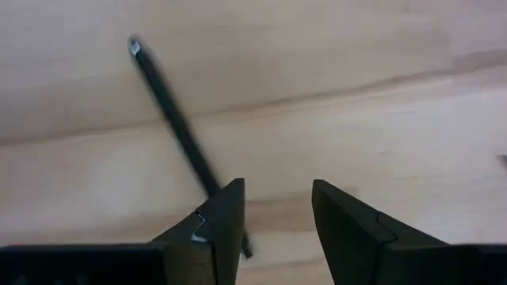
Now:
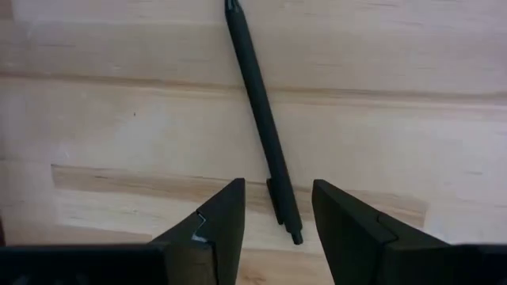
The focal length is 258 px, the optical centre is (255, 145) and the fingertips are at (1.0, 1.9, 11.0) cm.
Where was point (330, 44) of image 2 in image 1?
[235, 66]
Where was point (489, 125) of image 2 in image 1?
[388, 108]
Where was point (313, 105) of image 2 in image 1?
[232, 122]
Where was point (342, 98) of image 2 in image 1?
[256, 111]
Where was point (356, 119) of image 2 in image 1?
[274, 127]
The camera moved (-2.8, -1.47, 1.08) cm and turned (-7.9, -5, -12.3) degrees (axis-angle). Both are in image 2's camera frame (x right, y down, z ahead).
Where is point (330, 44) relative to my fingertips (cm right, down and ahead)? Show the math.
Same point in image 1: (235, 66)
Lens distortion: small
Corrected for the turn = (235, 66) rotated by (7.9, 5, 12.3) degrees = (279, 25)
Parallax in x = 279 - 330 = -51 px
Pixels from centre = 279 - 255 = 24 px
Depth = (focal length × move right - pixels from centre × move ahead) / parallax = (258 × (-2.8) - 24 × 1.08) / (-51) = (-722.4 - 25.92) / (-51) = -748.32 / (-51) = 14.7 cm
Right of the camera = (x - centre x) × depth / focal length = (330 - 255) × 14.7 / 258 = 4.3 cm
Down from the camera = (y - centre y) × depth / focal length = (44 - 145) × 14.7 / 258 = -5.8 cm
From the fingertips = (right, down, depth) - fingertips = (4.3, -5.8, 14.7) - (1.0, 1.9, 11.0) = (3.3, -7.7, 3.7) cm
Between the fingers? no
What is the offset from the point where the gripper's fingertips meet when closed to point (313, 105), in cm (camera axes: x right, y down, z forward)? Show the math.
Same point in image 1: (232, 122)
Lens distortion: small
Corrected for the turn = (232, 122) rotated by (7.9, 5, 12.3) degrees = (264, 84)
Parallax in x = 264 - 313 = -49 px
Pixels from centre = 264 - 255 = 9 px
Depth = (focal length × move right - pixels from centre × move ahead) / parallax = (258 × (-2.8) - 9 × 1.08) / (-49) = (-722.4 - 9.72) / (-49) = -732.12 / (-49) = 14.9 cm
Right of the camera = (x - centre x) × depth / focal length = (313 - 255) × 14.9 / 258 = 3.3 cm
Down from the camera = (y - centre y) × depth / focal length = (105 - 145) × 14.9 / 258 = -2.3 cm
From the fingertips = (right, down, depth) - fingertips = (3.3, -2.3, 14.9) - (1.0, 1.9, 11.0) = (2.3, -4.2, 3.9) cm
Between the fingers? no
